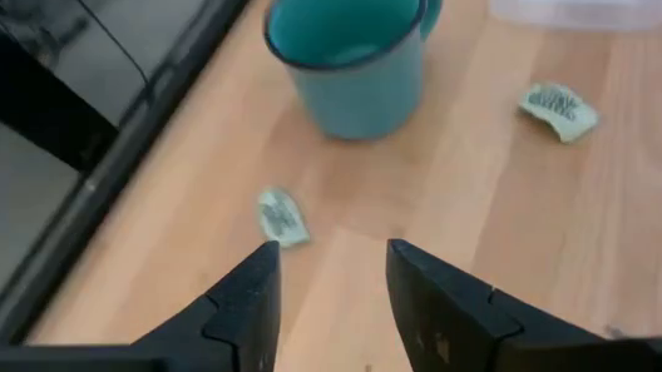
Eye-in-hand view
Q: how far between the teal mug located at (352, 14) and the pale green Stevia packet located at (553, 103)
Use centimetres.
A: 17
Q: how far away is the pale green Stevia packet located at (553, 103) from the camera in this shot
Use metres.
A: 0.29
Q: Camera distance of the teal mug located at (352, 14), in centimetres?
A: 33
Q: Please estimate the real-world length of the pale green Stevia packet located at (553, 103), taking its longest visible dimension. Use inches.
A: 2
